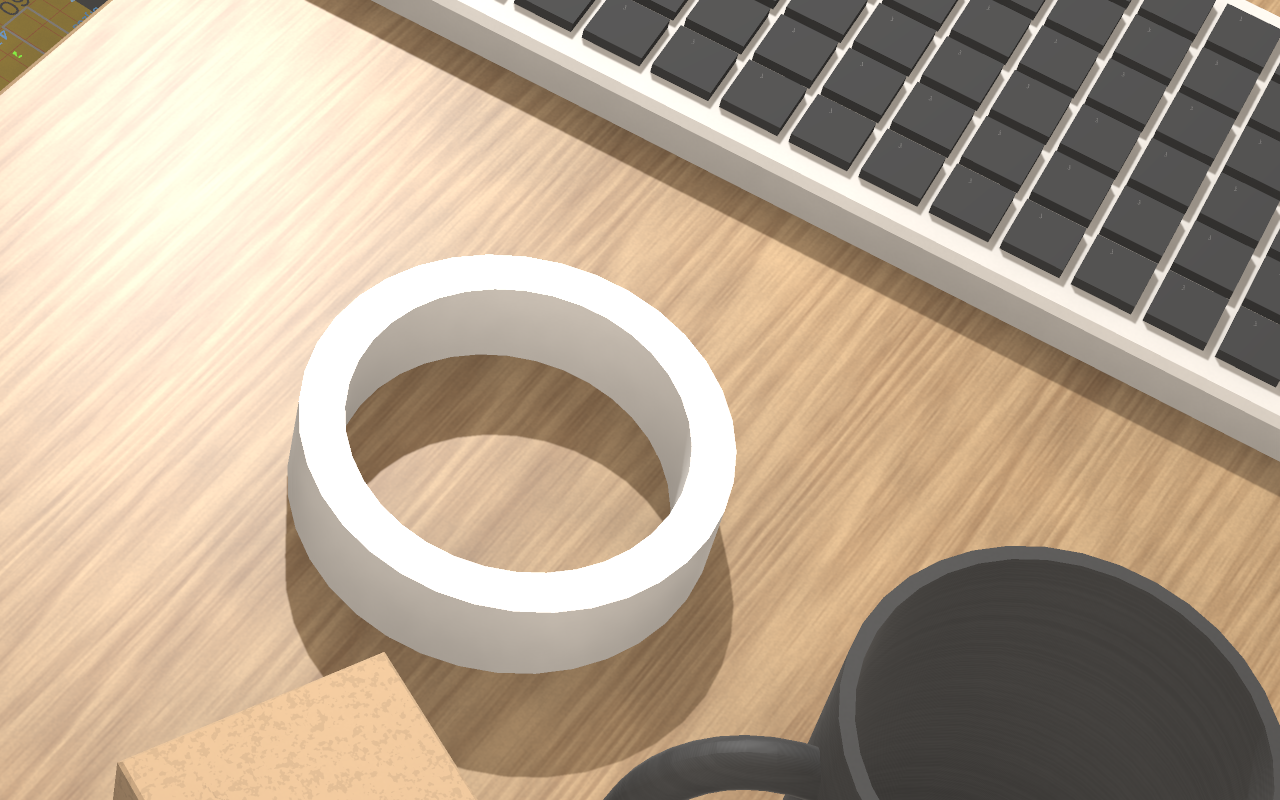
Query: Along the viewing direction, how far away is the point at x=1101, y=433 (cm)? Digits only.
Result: 75.2
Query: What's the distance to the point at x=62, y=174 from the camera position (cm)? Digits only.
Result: 74.0
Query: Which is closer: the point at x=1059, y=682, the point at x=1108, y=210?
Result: point at x=1059, y=682
